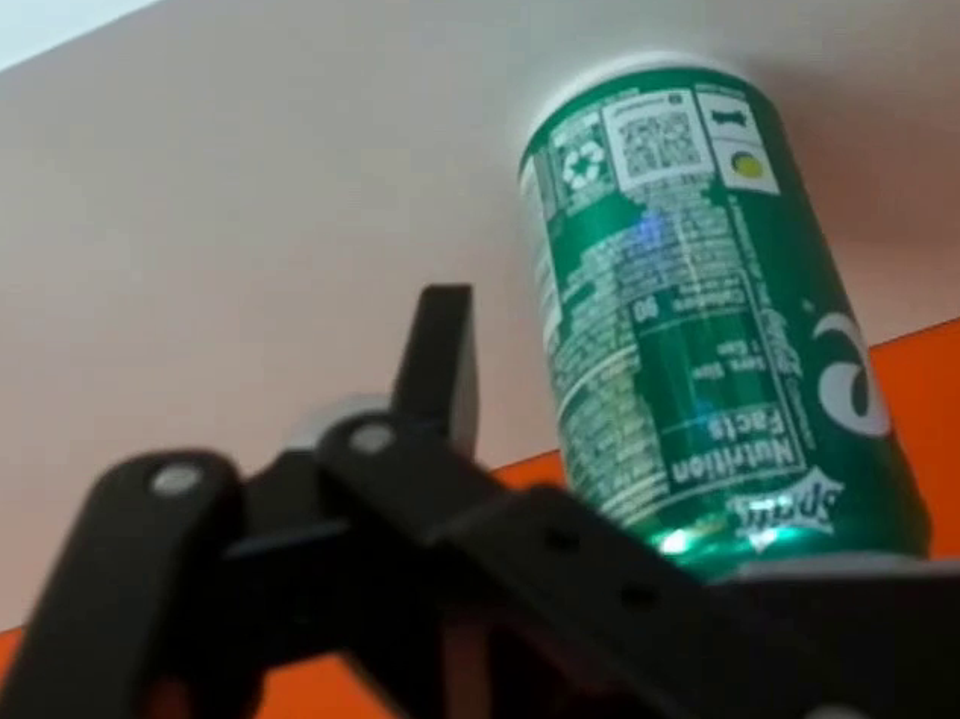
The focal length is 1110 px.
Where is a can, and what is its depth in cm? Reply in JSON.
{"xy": [733, 454], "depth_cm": 16.3}
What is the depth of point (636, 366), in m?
0.175
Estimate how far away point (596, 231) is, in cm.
19.3
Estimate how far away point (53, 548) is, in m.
0.334
